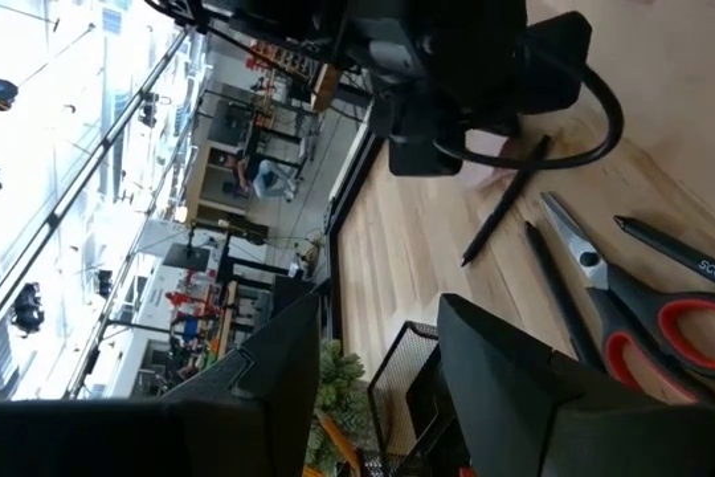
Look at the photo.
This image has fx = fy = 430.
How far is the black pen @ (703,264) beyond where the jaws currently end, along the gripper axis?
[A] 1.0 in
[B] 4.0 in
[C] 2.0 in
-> [B]
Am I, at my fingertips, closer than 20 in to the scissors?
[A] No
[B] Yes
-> [B]
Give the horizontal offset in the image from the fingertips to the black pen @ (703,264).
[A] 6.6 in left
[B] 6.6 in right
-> [B]
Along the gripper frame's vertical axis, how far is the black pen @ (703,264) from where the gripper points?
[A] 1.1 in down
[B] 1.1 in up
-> [A]
